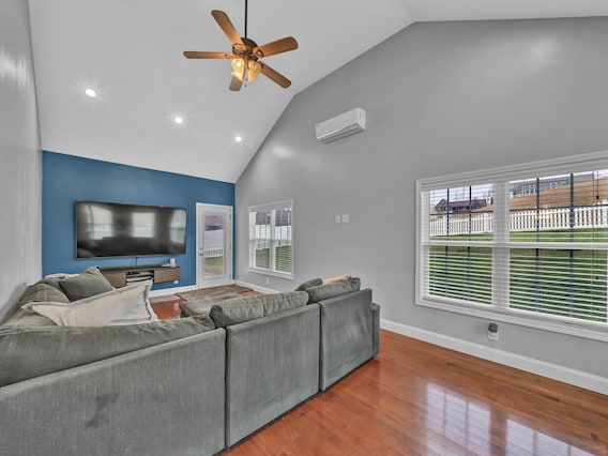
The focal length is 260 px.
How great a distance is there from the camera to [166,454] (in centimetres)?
131

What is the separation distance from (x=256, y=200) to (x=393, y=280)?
11.4 ft

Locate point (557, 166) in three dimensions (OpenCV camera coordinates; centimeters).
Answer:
(226, -55, 229)

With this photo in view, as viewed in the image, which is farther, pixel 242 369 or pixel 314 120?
pixel 314 120

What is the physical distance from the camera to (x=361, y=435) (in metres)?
1.70

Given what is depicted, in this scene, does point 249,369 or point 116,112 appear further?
point 116,112

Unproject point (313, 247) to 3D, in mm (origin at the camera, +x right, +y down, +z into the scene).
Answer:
(161, 341, 4498)

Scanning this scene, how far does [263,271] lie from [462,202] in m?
3.93

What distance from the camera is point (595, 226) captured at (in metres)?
2.15

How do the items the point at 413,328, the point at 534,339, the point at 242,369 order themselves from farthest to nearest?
the point at 413,328, the point at 534,339, the point at 242,369

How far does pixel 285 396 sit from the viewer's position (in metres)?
1.84

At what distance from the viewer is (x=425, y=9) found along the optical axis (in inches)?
112

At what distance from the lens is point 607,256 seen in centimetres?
210

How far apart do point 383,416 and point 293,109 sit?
4.76 meters

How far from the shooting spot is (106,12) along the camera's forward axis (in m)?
2.99

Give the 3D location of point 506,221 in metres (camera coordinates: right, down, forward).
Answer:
(2.04, -0.07, 2.59)

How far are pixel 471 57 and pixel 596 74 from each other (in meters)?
1.07

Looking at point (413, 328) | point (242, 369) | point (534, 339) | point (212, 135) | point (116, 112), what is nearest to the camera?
point (242, 369)

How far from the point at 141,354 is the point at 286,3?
3676 millimetres

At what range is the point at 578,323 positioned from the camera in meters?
2.20

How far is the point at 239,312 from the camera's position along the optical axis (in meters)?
1.68

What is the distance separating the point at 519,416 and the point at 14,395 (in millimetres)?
2825

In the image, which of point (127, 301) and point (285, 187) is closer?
point (127, 301)
